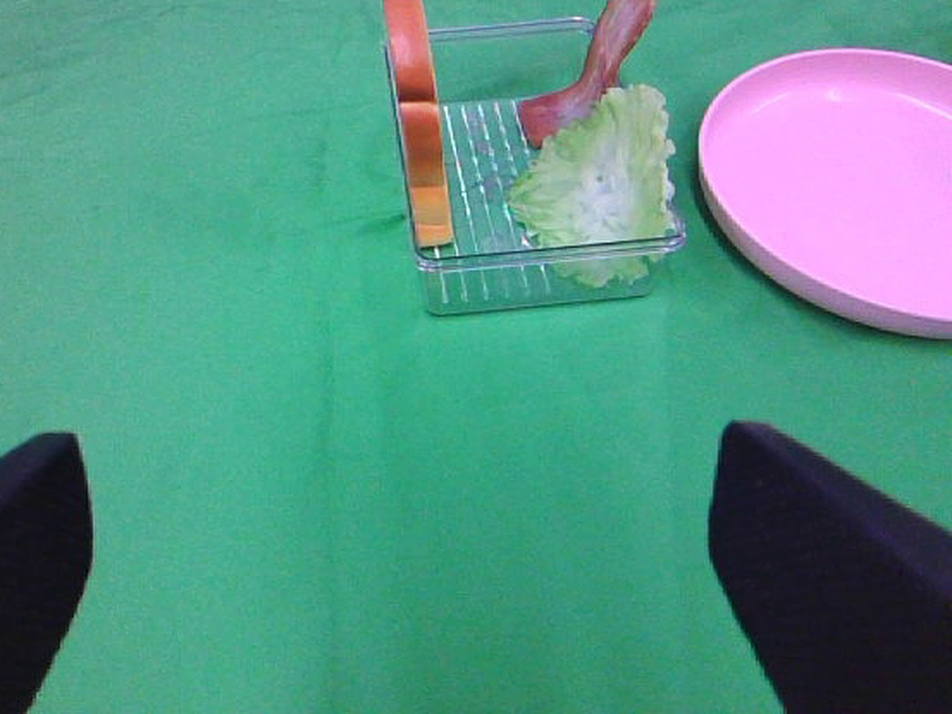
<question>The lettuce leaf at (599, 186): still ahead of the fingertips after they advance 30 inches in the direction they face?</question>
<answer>no</answer>
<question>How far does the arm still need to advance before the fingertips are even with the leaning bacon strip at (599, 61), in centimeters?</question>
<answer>40.8 centimeters</answer>
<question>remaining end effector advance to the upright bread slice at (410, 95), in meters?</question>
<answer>0.297 meters</answer>
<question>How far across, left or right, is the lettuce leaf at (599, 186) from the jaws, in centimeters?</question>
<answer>11.9 centimeters to the right</answer>
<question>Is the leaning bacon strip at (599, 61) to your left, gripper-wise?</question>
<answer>no</answer>
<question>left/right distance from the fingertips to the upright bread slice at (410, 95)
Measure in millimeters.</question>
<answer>10 millimeters to the right</answer>
